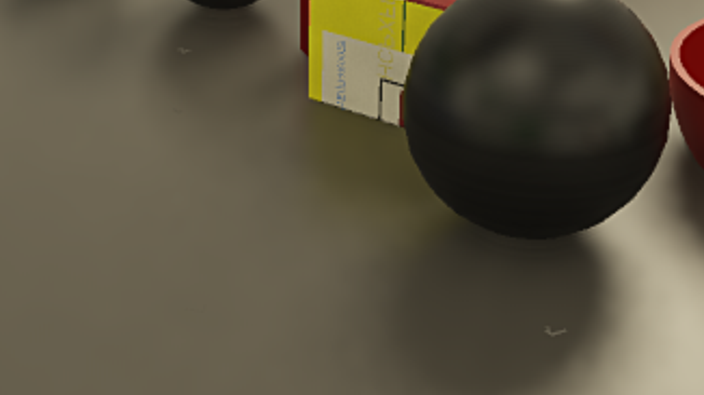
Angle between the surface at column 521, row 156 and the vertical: 1°
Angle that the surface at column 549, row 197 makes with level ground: 75°
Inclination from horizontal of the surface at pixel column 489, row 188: 75°
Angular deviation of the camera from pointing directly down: 62°
